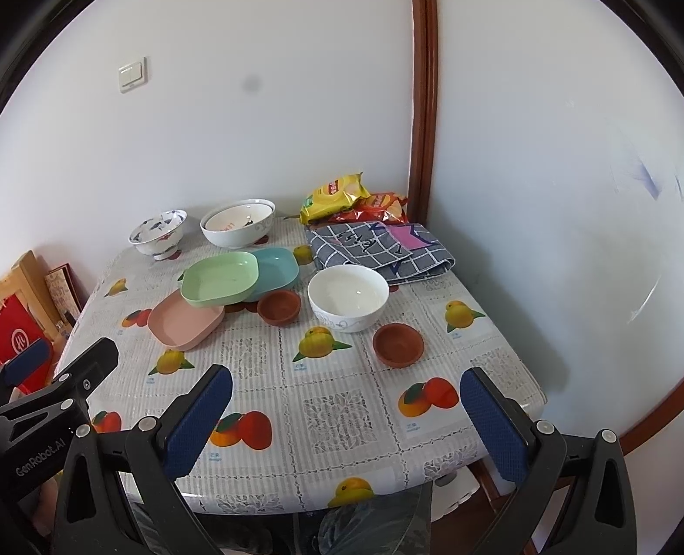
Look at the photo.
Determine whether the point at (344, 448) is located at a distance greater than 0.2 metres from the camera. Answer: yes
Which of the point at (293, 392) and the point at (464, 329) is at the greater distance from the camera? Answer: point at (464, 329)
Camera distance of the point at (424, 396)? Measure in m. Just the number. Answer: 0.316
